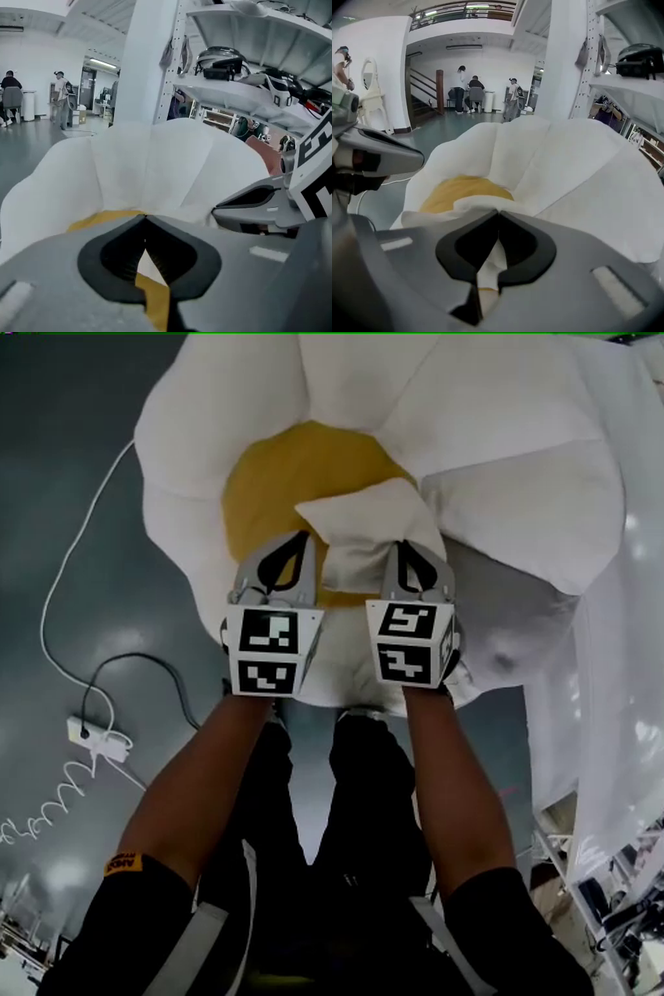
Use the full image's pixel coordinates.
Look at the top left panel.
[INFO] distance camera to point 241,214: 13.3 cm
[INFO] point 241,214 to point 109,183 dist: 36.5 cm
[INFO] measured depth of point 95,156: 35.7 cm
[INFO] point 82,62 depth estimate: 218.1 cm
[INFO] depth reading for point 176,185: 39.9 cm
